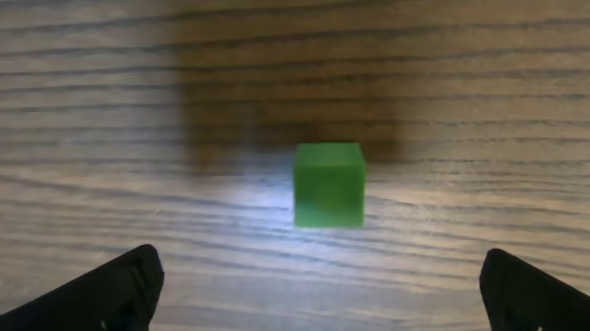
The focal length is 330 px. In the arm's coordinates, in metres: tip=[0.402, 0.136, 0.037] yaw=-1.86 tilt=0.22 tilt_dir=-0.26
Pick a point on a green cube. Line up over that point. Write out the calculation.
Green cube: pixel (329, 185)
Where the gripper would land: (321, 226)
Offset right in the picture ≈ 0.002 m
Offset up in the picture ≈ 0.016 m
Picture right, in the arm's axes = (cos(yaw), sin(yaw)) = (cos(-1.86), sin(-1.86)) = (-0.285, -0.958)
Picture up, in the arm's axes = (-sin(yaw), cos(yaw)) = (0.958, -0.285)
Move = offset right · picture right + offset up · picture up = 0.002 · (-0.285, -0.958) + 0.016 · (0.958, -0.285) = (0.015, -0.006) m
Target = tip + move = (0.402, 0.136) + (0.015, -0.006) = (0.417, 0.130) m
Length of the move = √(0.015² + (-0.006)²) = 0.016 m
Lined up already (within 0.02 m)? 0.016 < 0.02, so yes
